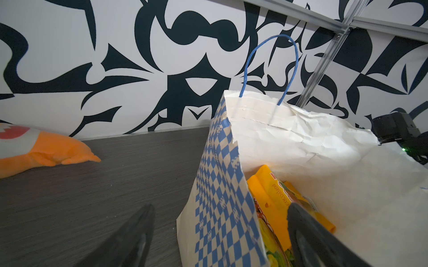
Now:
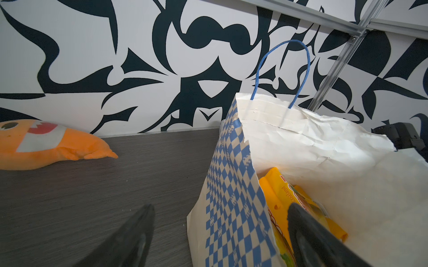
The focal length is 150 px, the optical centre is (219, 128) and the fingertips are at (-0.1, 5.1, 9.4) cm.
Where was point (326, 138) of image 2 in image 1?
[315, 134]
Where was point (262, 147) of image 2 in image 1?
[252, 145]
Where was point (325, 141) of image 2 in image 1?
[313, 137]
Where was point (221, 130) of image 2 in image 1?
[210, 130]
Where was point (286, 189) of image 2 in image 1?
[276, 186]
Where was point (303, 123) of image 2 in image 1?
[292, 120]
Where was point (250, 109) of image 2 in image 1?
[239, 106]
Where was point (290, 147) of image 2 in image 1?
[279, 144]
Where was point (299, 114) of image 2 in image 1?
[287, 110]
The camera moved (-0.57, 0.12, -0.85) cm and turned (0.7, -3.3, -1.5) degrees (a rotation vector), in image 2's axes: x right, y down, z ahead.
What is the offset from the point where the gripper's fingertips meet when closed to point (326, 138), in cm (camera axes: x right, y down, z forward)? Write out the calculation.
Match in image 1: (315, 134)
Lens distortion: small
Corrected for the turn = (315, 134) rotated by (-0.7, 3.3, 1.5) degrees = (328, 139)
Parallax in x = 328 - 326 = 2 px, too small to triangulate
Depth by eye ≈ 27.4 cm
Right of the camera = (x - centre x) · depth / focal length = (326 - 219) · 27.4 / 150 = 19.5 cm
Down from the camera = (y - centre y) · depth / focal length = (138 - 128) · 27.4 / 150 = 1.8 cm
From the fingertips = (right, down, depth) - fingertips = (19.5, 1.8, 27.4) - (-0.1, 5.1, 9.4) = (19.6, -3.3, 18.0) cm
Between the fingers? no
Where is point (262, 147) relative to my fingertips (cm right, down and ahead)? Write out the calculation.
Match in image 1: (252, 145)
Lens distortion: small
Corrected for the turn = (252, 145) rotated by (-0.7, 3.3, 1.5) degrees = (261, 148)
Parallax in x = 261 - 262 = -1 px, too small to triangulate
Depth by eye ≈ 30.7 cm
Right of the camera = (x - centre x) · depth / focal length = (262 - 219) · 30.7 / 150 = 8.8 cm
Down from the camera = (y - centre y) · depth / focal length = (147 - 128) · 30.7 / 150 = 3.9 cm
From the fingertips = (right, down, depth) - fingertips = (8.8, 3.9, 30.7) - (-0.1, 5.1, 9.4) = (8.9, -1.2, 21.3) cm
Between the fingers? no
